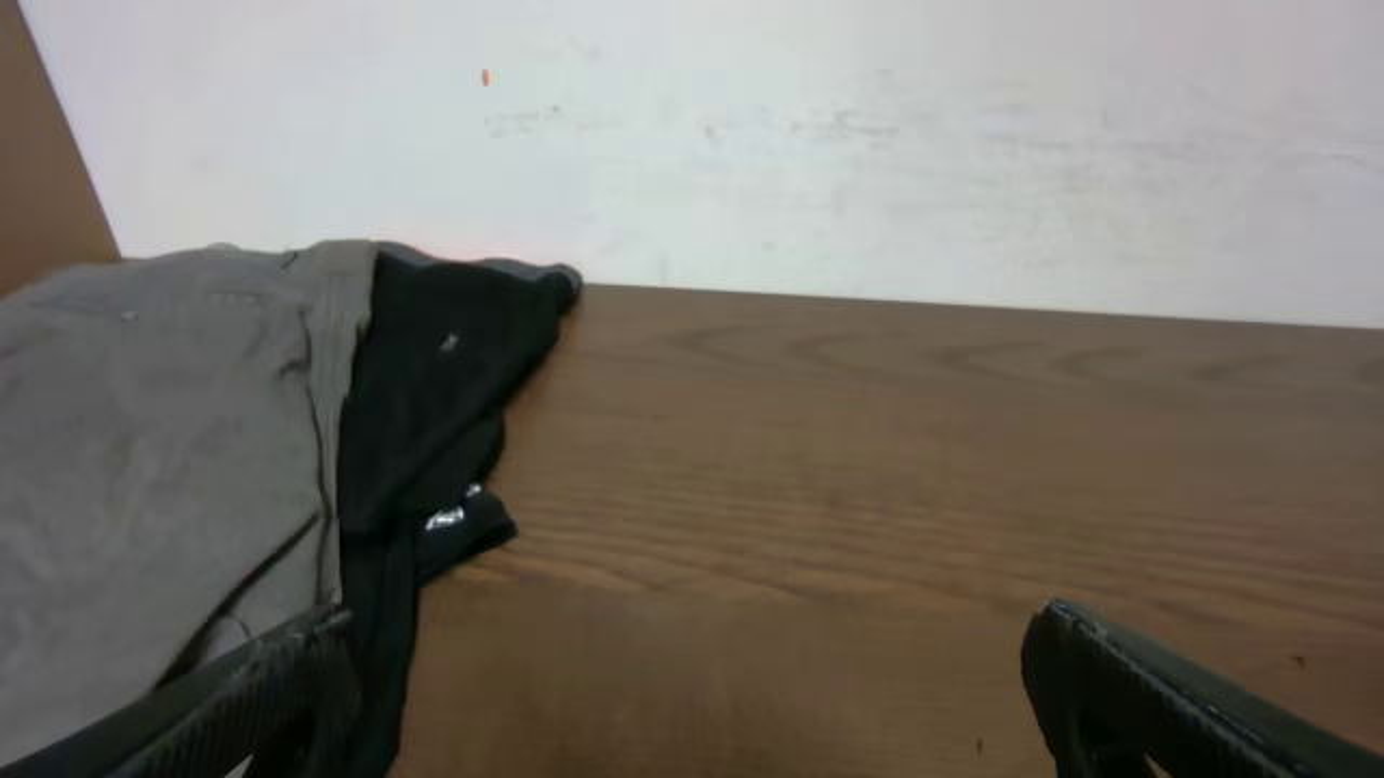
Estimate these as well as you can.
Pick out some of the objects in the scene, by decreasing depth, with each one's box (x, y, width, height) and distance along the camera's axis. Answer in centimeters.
1. black cloth: [337, 244, 243, 534], 44.3 cm
2. gray jacket: [0, 242, 374, 523], 34.4 cm

